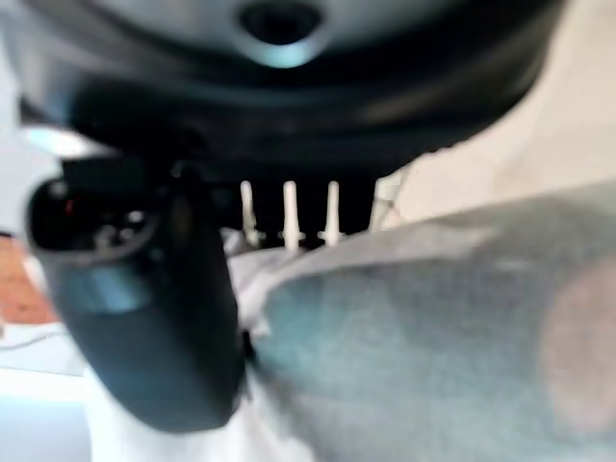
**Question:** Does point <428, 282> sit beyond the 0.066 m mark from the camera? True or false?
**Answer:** true

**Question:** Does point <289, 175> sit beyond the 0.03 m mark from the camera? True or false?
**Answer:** true

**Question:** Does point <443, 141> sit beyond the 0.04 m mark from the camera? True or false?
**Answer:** true

